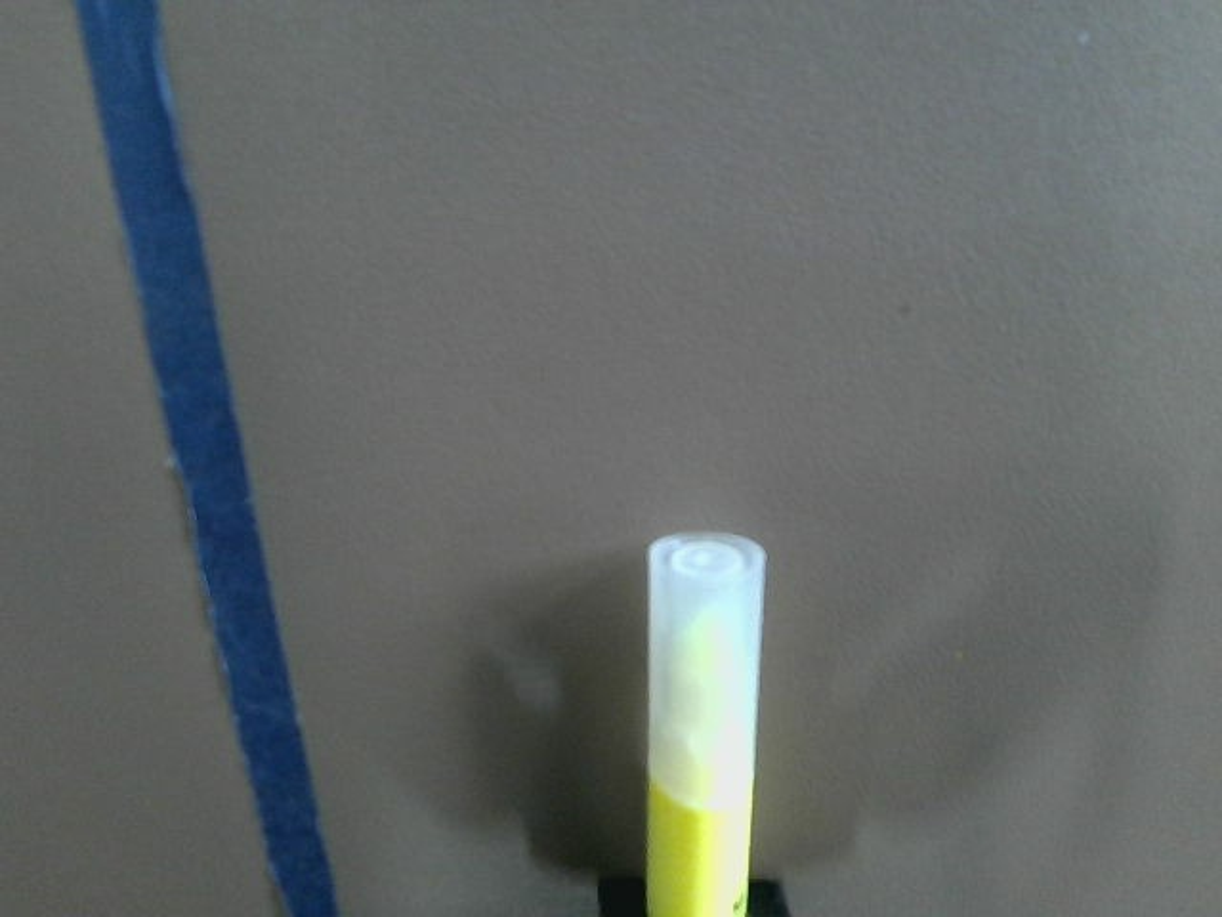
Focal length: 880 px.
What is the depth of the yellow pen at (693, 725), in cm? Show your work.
Real size ≈ 1.6 cm
Edge pixels: (648, 725), (757, 726)
Apparent size = √((757 − 648)² + (726 − 725)²) = 109 px
Distance = focal length × real size ÷ apparent size = 880 × 1.6 ÷ 109 = 12.9 cm
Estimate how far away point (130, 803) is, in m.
0.144
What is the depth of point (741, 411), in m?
0.123
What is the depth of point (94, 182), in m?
0.113
